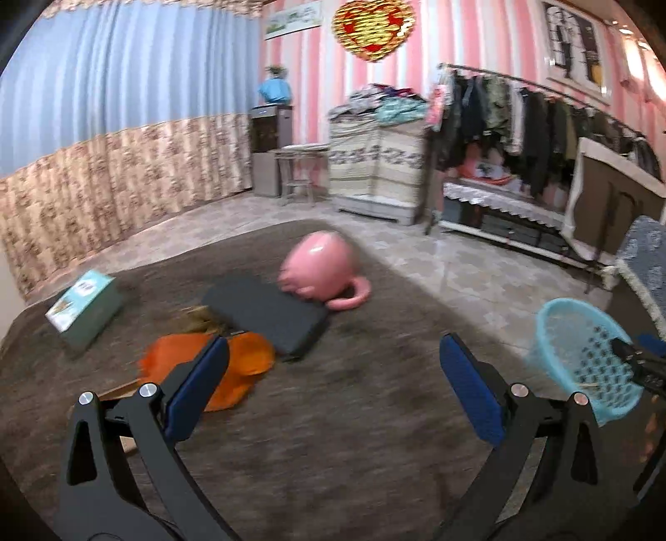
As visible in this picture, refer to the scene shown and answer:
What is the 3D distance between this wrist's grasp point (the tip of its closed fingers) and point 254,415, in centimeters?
12.2

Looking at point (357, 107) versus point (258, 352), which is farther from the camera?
point (357, 107)

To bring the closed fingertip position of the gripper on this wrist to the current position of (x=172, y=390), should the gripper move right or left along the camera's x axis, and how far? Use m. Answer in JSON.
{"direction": "left", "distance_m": 0.051}

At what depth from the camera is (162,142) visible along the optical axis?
179.9cm

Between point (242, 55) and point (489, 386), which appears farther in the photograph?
point (242, 55)

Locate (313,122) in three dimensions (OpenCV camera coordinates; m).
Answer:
(-0.209, -1.524, 2.450)

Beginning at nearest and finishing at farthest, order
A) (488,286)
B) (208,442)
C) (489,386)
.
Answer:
(489,386) < (208,442) < (488,286)

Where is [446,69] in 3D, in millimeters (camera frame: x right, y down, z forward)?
(851, -1472, 1373)

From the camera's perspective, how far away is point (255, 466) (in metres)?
0.14

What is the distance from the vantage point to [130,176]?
5.373 ft

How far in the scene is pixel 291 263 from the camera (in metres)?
0.30

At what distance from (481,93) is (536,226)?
1074 millimetres

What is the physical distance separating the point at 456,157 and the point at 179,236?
221.6 cm

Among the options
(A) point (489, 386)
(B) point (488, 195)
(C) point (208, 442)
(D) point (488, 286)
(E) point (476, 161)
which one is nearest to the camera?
(A) point (489, 386)

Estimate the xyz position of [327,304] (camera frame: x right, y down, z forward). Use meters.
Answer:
(-0.006, 0.045, 0.298)

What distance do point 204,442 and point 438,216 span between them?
225.4 cm

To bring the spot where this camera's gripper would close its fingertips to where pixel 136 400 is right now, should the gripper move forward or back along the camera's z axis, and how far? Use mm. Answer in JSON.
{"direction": "back", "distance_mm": 78}

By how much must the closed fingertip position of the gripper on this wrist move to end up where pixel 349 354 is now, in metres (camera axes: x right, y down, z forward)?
(0.016, 0.054, 0.116)

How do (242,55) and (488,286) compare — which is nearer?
(488,286)

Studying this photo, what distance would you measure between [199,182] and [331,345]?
2.66 meters

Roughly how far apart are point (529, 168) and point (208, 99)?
290.2cm

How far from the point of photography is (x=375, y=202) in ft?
6.56

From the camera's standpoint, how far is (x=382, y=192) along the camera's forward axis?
1.95 meters

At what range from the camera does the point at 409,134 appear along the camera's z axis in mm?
1650

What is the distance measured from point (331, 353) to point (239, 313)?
0.375 ft

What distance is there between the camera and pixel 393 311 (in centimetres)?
29.7

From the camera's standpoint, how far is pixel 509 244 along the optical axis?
1659 mm
